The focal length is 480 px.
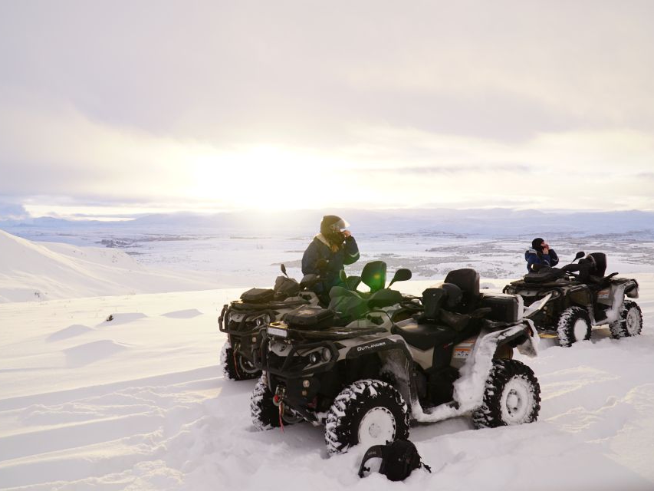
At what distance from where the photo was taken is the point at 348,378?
14.4ft

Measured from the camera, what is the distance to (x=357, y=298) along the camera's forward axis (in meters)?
4.48

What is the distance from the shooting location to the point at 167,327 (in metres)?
10.4

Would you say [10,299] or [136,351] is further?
[10,299]

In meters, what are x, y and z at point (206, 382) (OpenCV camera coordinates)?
(-1.64, 1.87, 6.52)

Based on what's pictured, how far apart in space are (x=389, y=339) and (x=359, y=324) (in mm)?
364

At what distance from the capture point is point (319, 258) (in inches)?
279

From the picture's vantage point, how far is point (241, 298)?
634 cm

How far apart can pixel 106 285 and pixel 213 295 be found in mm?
13994

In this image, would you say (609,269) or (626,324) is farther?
(609,269)

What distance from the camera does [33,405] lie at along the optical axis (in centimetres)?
536

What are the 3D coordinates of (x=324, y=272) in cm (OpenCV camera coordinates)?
(-3, 40, 706)

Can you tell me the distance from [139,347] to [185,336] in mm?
1194

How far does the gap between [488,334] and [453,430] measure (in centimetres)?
101

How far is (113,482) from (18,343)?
19.8 ft

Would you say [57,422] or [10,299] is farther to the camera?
[10,299]

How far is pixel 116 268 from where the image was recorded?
34671 mm

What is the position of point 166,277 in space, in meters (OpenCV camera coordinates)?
(-10.69, 2.13, 31.89)

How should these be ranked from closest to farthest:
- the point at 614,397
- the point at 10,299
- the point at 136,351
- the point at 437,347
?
the point at 437,347 → the point at 614,397 → the point at 136,351 → the point at 10,299

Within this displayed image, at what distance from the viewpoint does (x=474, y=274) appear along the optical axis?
4856 mm

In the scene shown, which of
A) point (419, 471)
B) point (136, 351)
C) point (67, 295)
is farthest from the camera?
point (67, 295)

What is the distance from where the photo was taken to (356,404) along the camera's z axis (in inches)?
154

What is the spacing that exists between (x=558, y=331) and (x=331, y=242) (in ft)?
14.2
